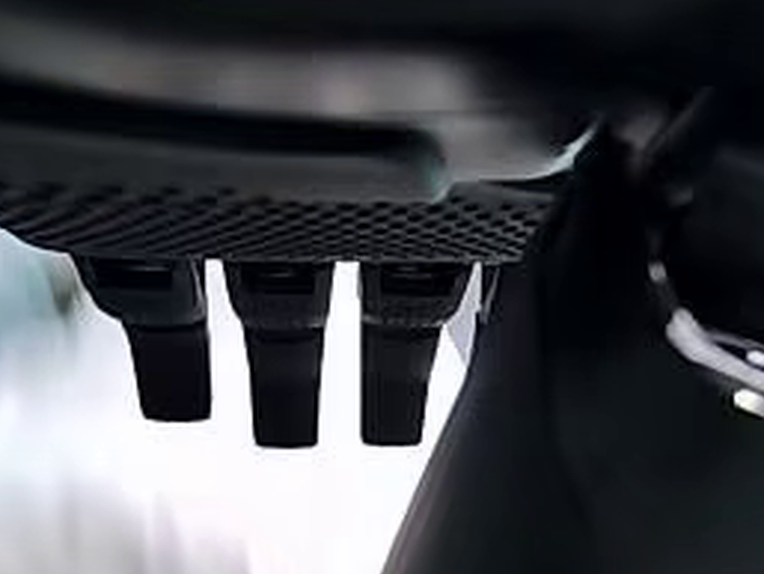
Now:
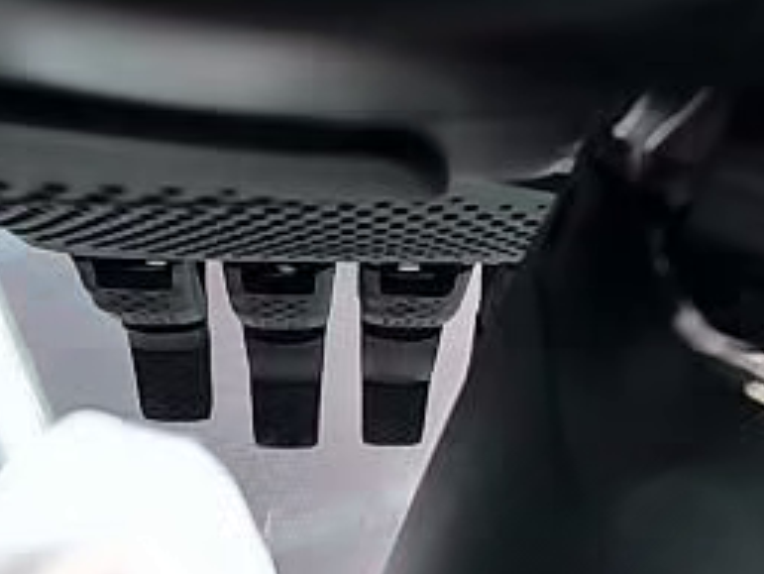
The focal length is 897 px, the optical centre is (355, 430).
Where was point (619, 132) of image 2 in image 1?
on the gripper
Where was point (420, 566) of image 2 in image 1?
on the gripper
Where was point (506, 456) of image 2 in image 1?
on the gripper
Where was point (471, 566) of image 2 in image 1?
on the gripper
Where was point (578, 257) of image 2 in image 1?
on the gripper
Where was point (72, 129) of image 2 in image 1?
on the gripper
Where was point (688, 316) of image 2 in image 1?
on the gripper
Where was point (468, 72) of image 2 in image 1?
on the gripper
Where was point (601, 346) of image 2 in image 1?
on the gripper
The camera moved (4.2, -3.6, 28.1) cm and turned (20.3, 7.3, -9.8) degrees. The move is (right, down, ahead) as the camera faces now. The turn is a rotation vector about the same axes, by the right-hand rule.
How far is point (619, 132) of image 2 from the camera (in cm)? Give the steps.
Same point in image 1: it moves with the camera, so can't triangulate
Depth ≈ 7.9 cm
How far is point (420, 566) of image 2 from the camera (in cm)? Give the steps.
Same point in image 1: it moves with the camera, so can't triangulate
Depth ≈ 9.1 cm
